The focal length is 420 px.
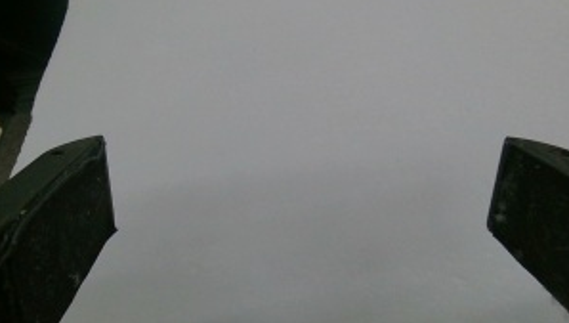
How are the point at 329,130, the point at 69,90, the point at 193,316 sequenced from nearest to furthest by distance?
the point at 193,316, the point at 329,130, the point at 69,90

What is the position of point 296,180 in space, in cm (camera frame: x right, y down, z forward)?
(0.5, 0.8, 17.4)

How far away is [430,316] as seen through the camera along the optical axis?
5.31 inches

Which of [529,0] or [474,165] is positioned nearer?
[474,165]

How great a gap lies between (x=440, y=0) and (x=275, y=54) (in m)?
0.109

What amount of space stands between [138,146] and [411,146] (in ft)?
0.408

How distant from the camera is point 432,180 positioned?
169 millimetres

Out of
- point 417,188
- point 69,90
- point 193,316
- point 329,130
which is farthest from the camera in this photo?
point 69,90

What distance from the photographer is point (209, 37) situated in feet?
0.820

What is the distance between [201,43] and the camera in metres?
0.246

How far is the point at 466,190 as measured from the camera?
0.164 metres

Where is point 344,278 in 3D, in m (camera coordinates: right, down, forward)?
(0.020, 0.040, 0.145)

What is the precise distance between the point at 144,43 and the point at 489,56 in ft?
0.648

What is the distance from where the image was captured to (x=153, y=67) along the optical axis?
0.768 ft

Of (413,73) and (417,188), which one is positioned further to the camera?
(413,73)

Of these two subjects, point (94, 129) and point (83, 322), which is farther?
point (94, 129)

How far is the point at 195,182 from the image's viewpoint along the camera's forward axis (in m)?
0.177

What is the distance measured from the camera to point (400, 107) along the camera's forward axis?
19.7cm

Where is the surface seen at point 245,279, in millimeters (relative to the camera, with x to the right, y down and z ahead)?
(-14, 42, 147)

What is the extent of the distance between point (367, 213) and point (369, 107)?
59mm

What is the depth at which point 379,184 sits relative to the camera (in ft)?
0.555

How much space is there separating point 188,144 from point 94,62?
100 mm

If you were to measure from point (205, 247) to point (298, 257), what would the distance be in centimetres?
3.5
